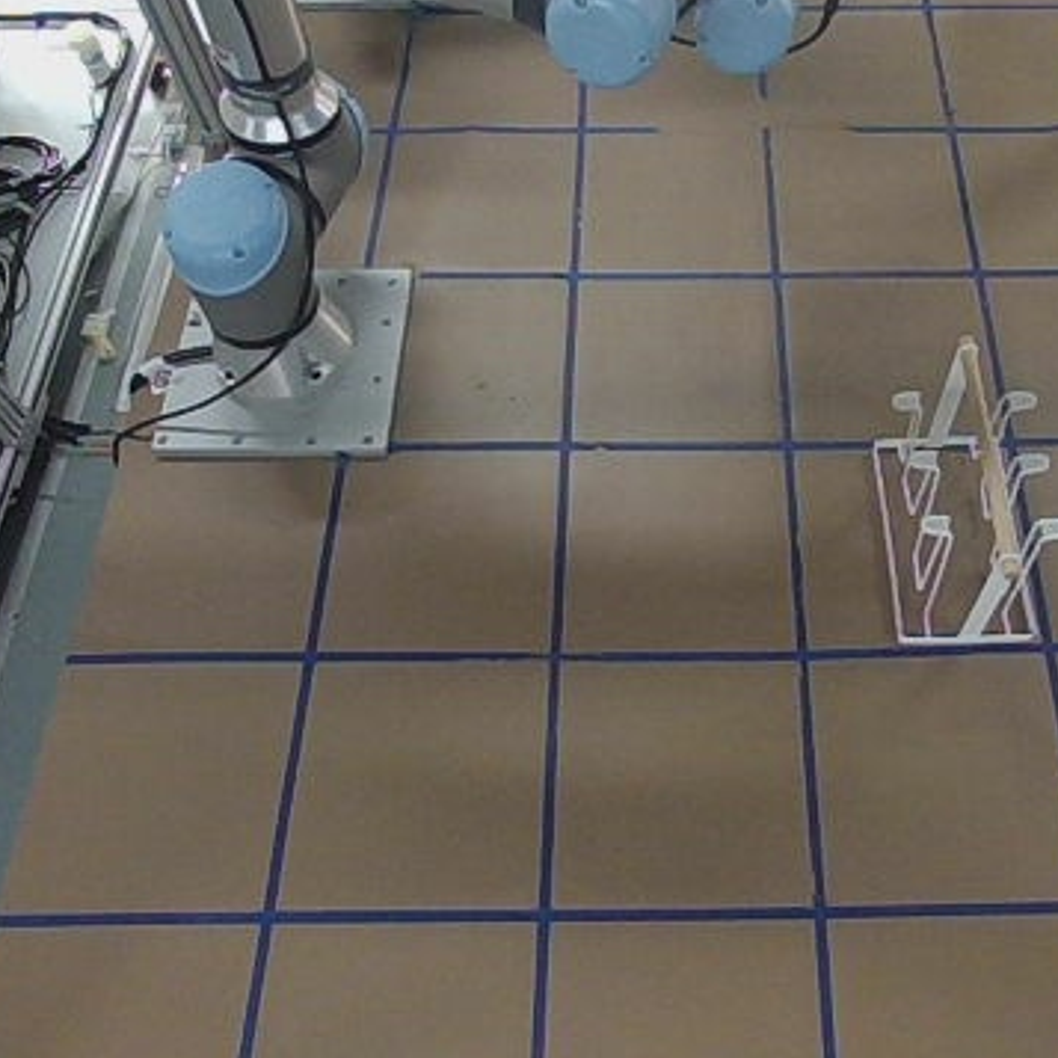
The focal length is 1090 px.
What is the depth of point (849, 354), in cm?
124.2
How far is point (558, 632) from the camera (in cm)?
107.6
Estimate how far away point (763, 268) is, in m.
1.30
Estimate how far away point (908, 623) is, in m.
1.07
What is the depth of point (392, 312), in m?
1.26
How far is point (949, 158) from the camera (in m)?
1.39
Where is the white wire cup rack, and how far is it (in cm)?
(964, 555), 110.6 cm
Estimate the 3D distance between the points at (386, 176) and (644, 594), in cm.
67.3
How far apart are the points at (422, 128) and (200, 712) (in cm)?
80.0
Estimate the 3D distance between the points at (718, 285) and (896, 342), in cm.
21.9
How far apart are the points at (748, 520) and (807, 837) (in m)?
0.33
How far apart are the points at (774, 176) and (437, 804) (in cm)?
86.2
